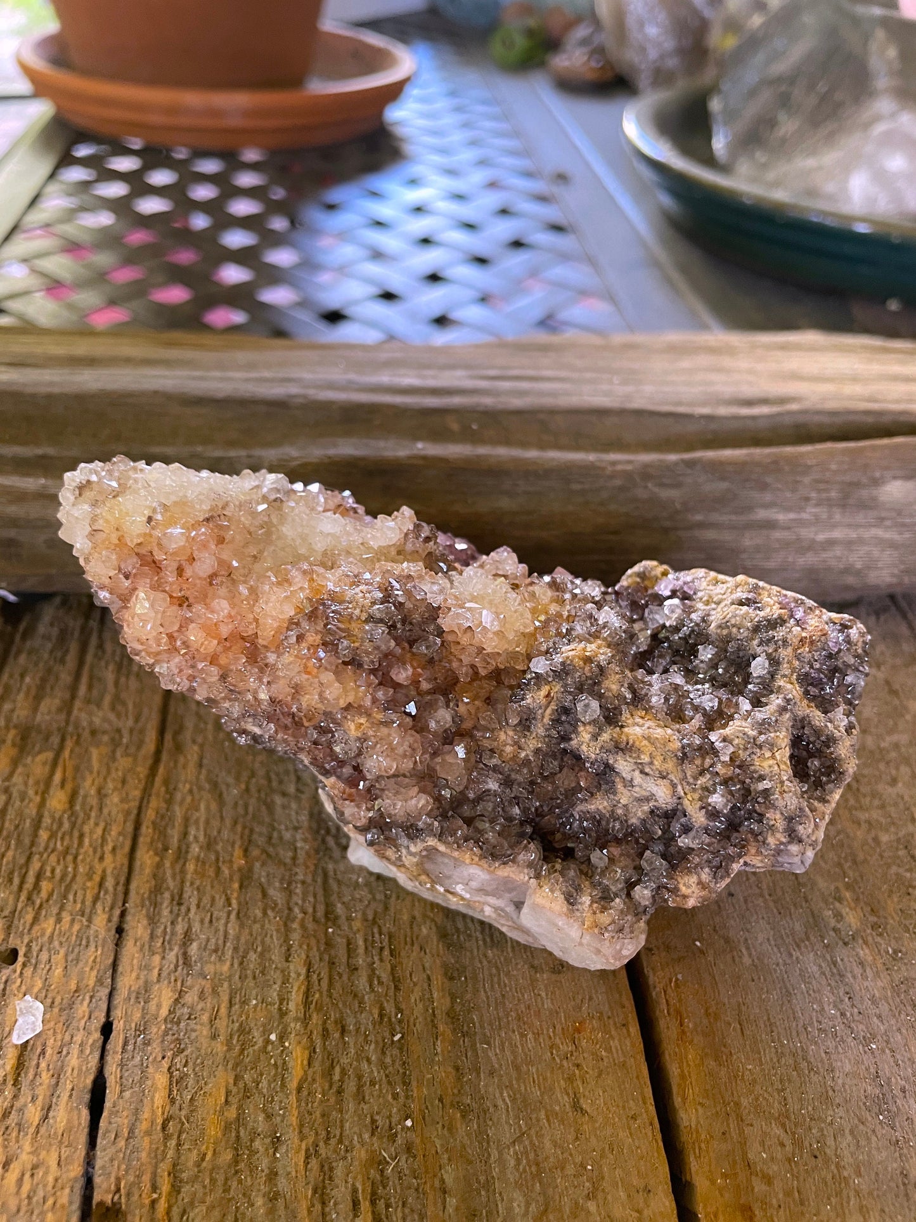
the camera and the terracotta saucer at (233, 111) less than 700 mm apart?
Answer:
yes
Find the distance between the spot at (218, 22) and the camera.
Answer:
506 mm
Between the spot at (398, 180) and the spot at (662, 843), which is further from where the shot was taken?
Answer:
the spot at (398, 180)
